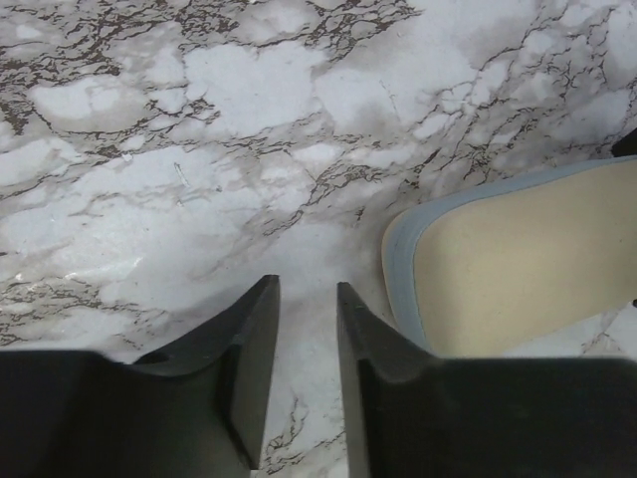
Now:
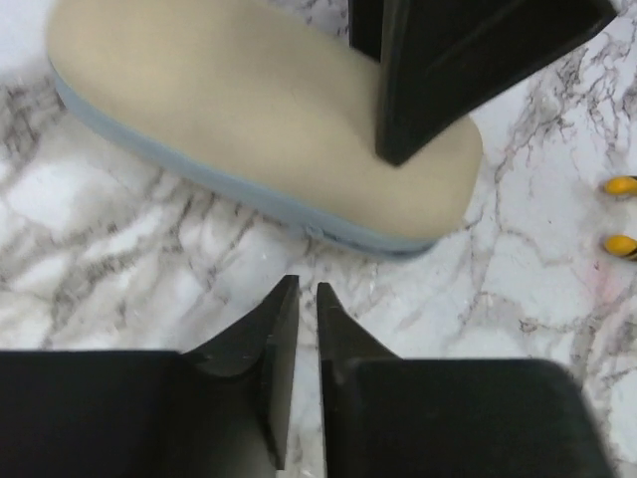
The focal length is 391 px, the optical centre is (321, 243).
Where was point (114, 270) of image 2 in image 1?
[366, 178]
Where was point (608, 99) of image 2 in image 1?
out of view
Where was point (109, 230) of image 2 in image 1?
[374, 145]
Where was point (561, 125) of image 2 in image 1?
out of view
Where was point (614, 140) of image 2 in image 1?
out of view
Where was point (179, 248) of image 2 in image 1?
[416, 185]
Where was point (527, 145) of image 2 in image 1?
out of view
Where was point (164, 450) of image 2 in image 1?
on the gripper
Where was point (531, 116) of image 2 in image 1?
out of view
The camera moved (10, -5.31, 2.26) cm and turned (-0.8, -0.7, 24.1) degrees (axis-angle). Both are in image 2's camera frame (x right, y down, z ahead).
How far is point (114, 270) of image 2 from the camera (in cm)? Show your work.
In image 1: (366, 178)
Lens distortion: small
Corrected for the turn = (366, 178) rotated by (0.8, 0.7, -24.1) degrees = (339, 159)
Disparity in x = 339 - 114 = 225 px
Pixels from centre = 339 - 321 = 18 px
Depth = (focal length × move right - pixels from centre × move ahead) / disparity = (391 × 10 - 18 × 2.26) / 225 = (3910 - 40.68) / 225 = 3869.32 / 225 = 17.2 cm
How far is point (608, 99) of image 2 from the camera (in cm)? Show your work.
In image 1: out of view, so can't triangulate
Estimated depth ≈ 27.3 cm
